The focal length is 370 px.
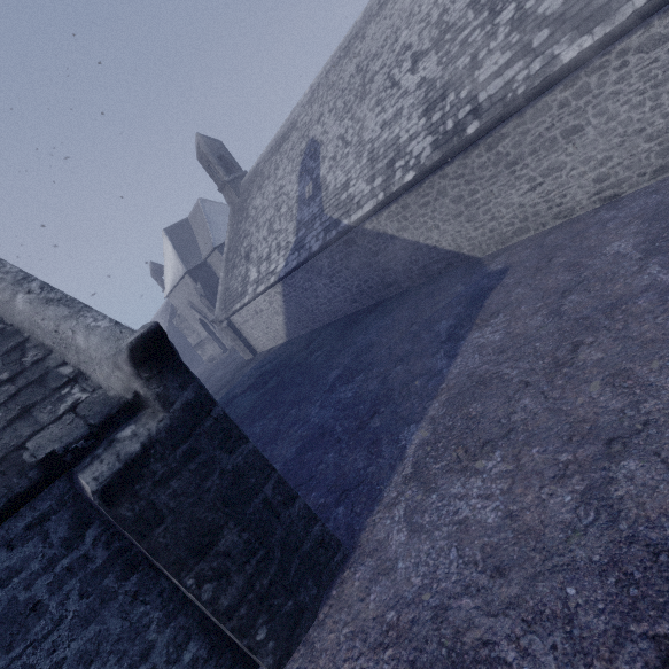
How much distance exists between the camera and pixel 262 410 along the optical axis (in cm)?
1144

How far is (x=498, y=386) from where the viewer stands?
503cm

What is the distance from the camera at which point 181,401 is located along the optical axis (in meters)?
3.57

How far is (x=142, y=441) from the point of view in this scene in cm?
332

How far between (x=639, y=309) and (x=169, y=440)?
5553mm

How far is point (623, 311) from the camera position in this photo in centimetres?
465

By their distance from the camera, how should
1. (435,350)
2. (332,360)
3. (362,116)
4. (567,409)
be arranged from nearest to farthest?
(567,409)
(435,350)
(332,360)
(362,116)

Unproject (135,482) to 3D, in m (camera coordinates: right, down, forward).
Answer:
(-1.70, 1.26, 3.22)

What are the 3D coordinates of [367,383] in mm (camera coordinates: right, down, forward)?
(725, 1048, 7947)

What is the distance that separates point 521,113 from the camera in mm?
7722

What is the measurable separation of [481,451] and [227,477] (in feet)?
9.18

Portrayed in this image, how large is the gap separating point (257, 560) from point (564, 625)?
8.36 ft

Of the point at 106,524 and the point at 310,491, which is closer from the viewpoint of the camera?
the point at 106,524

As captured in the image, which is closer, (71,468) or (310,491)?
(71,468)

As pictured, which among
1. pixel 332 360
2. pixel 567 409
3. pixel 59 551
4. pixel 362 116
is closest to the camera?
pixel 59 551

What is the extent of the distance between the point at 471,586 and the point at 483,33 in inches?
438

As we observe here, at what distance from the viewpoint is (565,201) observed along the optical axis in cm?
825

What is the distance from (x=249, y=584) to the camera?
357cm

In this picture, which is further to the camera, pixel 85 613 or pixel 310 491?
pixel 310 491

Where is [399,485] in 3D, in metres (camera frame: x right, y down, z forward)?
(0.82, 1.89, 4.66)

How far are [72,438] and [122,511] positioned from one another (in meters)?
0.74

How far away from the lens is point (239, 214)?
2272 cm

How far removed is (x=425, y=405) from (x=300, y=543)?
278 centimetres
